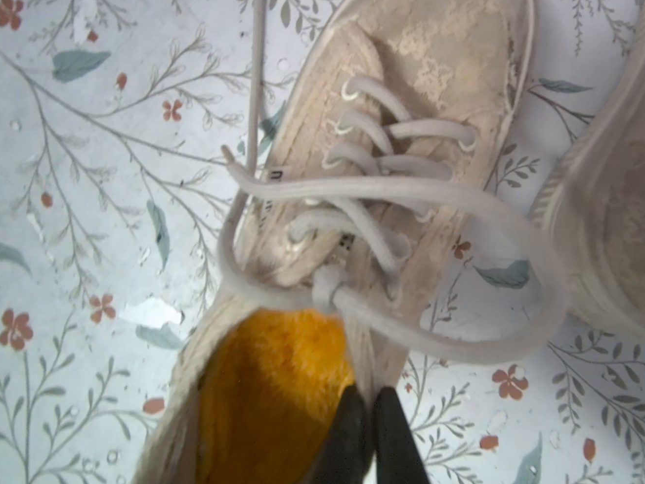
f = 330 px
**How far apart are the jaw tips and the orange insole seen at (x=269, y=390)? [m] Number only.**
0.035

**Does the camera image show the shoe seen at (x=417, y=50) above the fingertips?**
yes

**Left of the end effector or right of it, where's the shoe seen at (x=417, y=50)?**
right

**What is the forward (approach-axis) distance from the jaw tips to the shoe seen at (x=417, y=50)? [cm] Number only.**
11.6

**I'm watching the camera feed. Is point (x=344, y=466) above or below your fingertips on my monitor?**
below

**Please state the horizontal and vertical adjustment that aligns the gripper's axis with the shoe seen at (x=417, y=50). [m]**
right: 0.022 and up: 0.085

